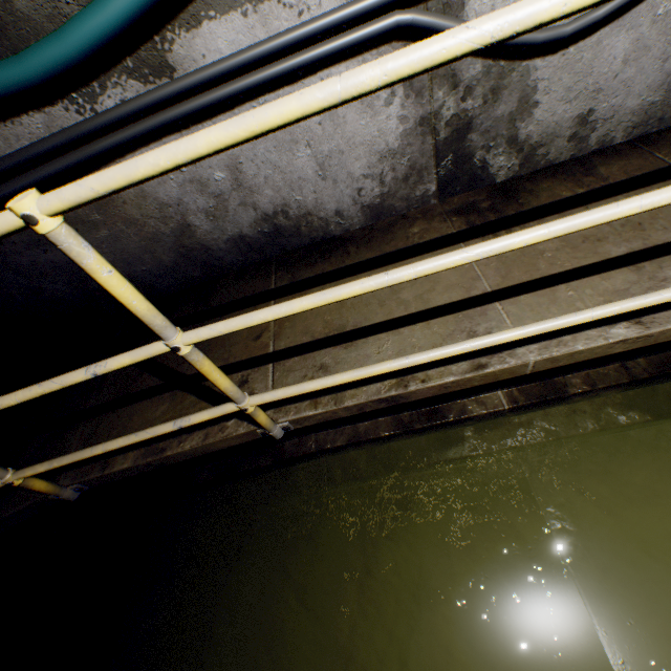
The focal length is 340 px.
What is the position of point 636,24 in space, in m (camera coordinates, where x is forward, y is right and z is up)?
(1.73, 1.55, 1.60)

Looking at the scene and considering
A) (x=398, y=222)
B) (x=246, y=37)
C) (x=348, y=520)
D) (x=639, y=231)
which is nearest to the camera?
(x=246, y=37)

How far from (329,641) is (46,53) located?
10.5 feet

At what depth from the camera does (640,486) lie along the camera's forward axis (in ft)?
6.18

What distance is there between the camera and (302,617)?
1.98 meters

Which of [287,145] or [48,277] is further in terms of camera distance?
[48,277]

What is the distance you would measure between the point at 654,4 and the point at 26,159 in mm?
3301

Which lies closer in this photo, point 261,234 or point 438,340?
point 438,340

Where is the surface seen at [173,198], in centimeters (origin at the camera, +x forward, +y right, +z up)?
(213, -103, 87)

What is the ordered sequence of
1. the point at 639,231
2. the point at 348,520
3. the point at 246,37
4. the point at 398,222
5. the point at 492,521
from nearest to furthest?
the point at 246,37
the point at 639,231
the point at 492,521
the point at 348,520
the point at 398,222

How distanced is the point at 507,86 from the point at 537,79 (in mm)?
161

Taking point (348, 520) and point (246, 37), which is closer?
point (246, 37)

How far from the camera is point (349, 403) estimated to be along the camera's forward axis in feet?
5.30

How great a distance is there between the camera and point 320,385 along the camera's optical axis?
4.59 ft

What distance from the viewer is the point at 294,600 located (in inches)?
80.2

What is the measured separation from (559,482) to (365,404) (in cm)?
137

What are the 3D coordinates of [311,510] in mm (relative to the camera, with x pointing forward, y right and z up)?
(2324, -163, -1209)

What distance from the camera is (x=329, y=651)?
1.85m

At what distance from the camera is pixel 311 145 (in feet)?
6.57

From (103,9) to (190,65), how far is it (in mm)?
370

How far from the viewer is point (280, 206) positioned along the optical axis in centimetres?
228

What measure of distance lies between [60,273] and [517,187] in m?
3.19

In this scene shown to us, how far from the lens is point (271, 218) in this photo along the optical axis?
2.34 meters
